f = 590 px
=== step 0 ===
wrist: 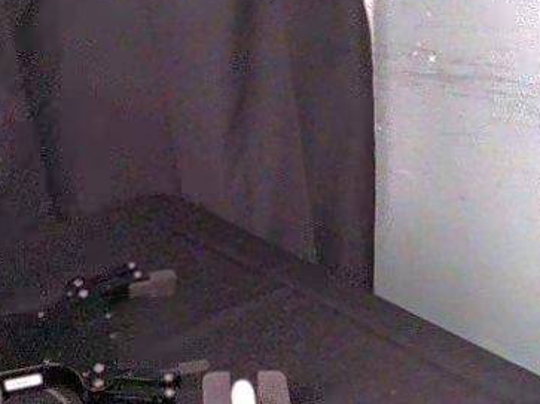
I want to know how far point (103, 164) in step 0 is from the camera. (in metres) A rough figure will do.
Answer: I'd estimate 0.82m.
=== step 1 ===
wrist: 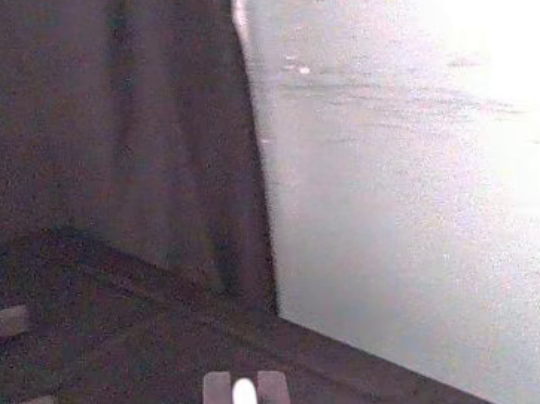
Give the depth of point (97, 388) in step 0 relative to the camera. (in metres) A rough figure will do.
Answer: Somewhere near 0.34m.
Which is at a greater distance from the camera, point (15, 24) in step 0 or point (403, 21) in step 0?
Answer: My answer is point (403, 21) in step 0.
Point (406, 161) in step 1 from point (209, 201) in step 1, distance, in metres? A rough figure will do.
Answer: Looks like 0.31m.
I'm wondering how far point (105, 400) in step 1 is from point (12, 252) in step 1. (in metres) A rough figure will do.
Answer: About 0.36m.
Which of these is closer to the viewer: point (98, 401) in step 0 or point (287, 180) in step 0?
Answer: Point (98, 401) in step 0 is nearer.
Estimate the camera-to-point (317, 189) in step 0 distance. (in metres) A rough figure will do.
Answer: About 0.94m.
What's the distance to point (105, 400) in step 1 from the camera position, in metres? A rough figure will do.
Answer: Roughly 0.49m from the viewpoint.
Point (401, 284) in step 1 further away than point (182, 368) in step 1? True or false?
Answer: true
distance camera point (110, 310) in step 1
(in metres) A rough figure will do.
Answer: Close to 0.61m.
